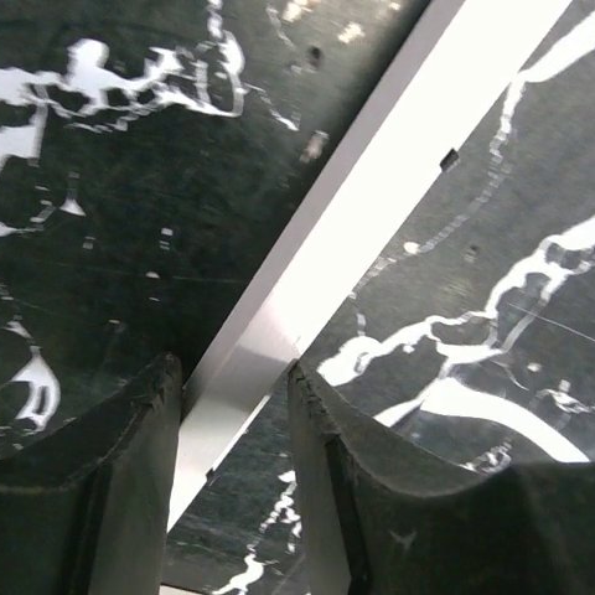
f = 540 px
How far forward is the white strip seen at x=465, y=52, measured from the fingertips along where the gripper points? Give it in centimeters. Approx. 2.6 cm.
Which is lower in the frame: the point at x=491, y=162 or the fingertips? The fingertips.
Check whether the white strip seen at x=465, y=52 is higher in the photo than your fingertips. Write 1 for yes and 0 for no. 1.
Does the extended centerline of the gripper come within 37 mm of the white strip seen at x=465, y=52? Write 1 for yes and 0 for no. 0
